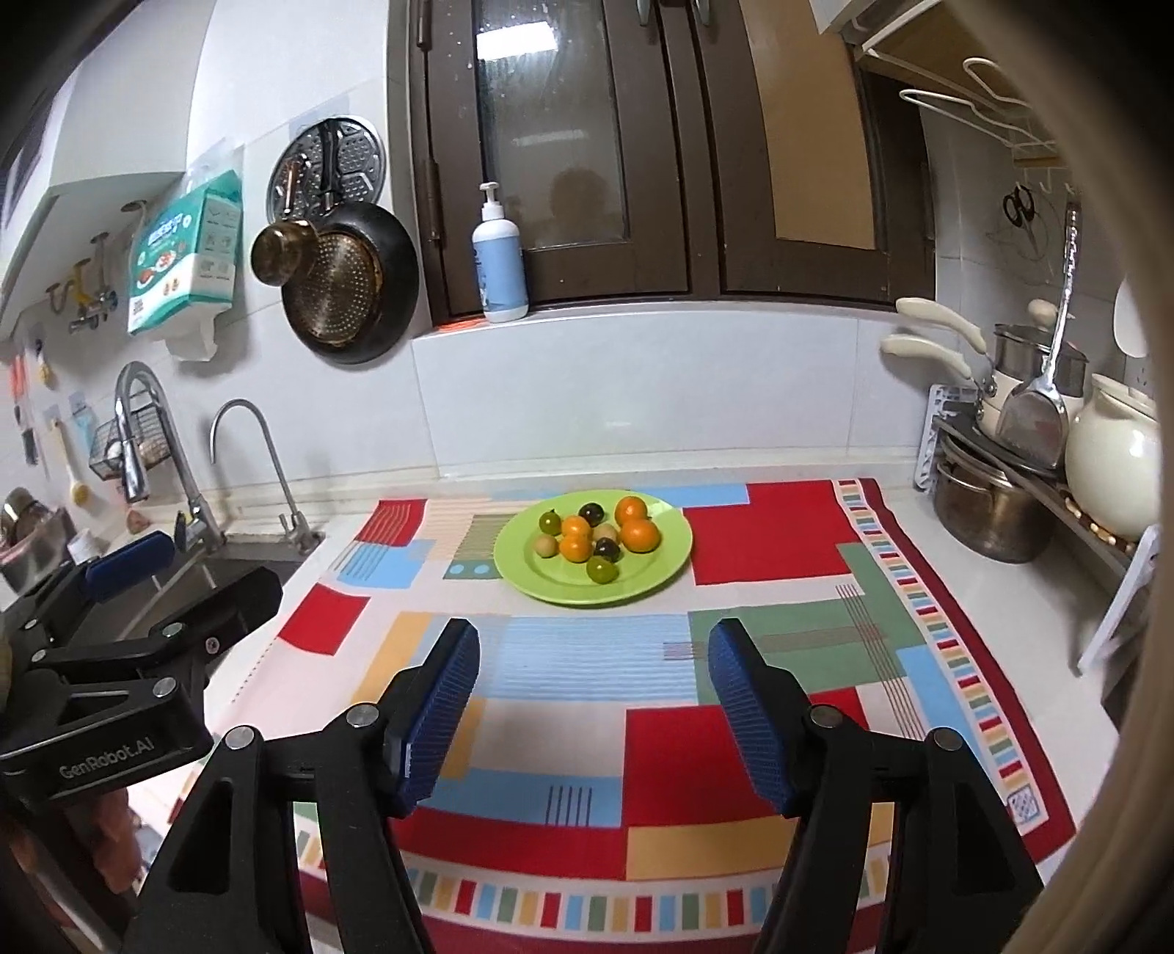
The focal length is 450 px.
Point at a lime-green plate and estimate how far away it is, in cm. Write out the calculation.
Pixel: (560, 581)
Edges: (494, 555), (692, 541)
Apparent size = sqrt((692 - 494)^2 + (555 - 541)^2) = 198 px
Actual size: about 21.6 cm
Distance = focal length * actual size / apparent size = 450 * 21.6 / 198 = 49.1 cm
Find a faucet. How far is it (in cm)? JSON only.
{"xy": [299, 534], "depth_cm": 56.9}
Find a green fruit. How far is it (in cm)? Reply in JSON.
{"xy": [601, 571], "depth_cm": 44.2}
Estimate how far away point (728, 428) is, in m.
0.564
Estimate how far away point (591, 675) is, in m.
0.351
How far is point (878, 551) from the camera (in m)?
0.446
